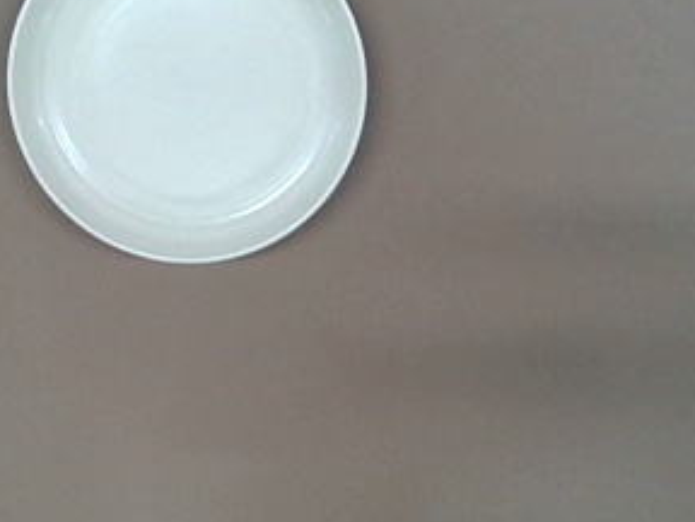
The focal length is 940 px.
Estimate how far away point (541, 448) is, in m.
0.602
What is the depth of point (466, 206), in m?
0.558
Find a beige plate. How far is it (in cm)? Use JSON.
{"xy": [187, 85], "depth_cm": 53.4}
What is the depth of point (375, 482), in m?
0.609
